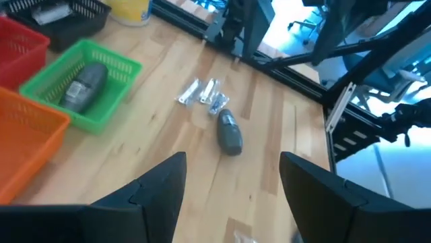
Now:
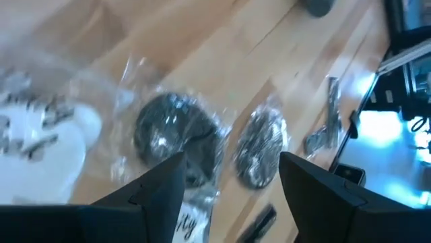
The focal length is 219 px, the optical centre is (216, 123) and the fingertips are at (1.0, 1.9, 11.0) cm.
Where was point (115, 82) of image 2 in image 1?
out of view
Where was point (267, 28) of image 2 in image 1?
[208, 186]
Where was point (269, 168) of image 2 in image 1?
out of view
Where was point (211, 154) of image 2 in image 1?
out of view
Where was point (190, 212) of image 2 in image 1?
out of view
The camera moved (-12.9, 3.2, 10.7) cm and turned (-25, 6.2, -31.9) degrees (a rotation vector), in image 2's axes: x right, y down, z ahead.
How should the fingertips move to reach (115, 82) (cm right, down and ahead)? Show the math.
In image 1: out of view, so can't triangulate
Estimated depth ≈ 16.8 cm
Right of the camera = (x − centre x) × depth ÷ focal length = (115 − 216) × 16.8 ÷ 219 = -7.7 cm
Down from the camera = (y − centre y) × depth ÷ focal length = (82 − 123) × 16.8 ÷ 219 = -3.1 cm
From the fingertips = (right, down, depth) − fingertips = (-7.7, -3.1, 16.8) − (1.0, 1.9, 11.0) = (-8.7, -5.0, 5.8) cm
If I closed now, would that point be between the fingertips? no
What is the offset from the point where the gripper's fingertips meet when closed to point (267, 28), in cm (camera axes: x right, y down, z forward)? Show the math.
In image 1: (208, 186)
Lens distortion: small
Corrected for the turn = (208, 186) rotated by (25, -6.2, 31.9) degrees = (179, 73)
Parallax in x = 179 − 267 = -88 px
Pixels from centre = 179 − 216 = -37 px
Depth = (focal length × move right − pixels from centre × move ahead) ÷ parallax = (219 × (-12.9) − (-37) × 10.7) ÷ (-88) = (-2825.1 − (-395.9)) ÷ (-88) = -2429.2 ÷ (-88) = 27.6 cm
Right of the camera = (x − centre x) × depth ÷ focal length = (267 − 216) × 27.6 ÷ 219 = 6.4 cm
Down from the camera = (y − centre y) × depth ÷ focal length = (28 − 123) × 27.6 ÷ 219 = -12.0 cm
From the fingertips = (right, down, depth) − fingertips = (6.4, -12.0, 27.6) − (1.0, 1.9, 11.0) = (5.4, -13.9, 16.6) cm
If I closed now, would that point be between the fingertips? no
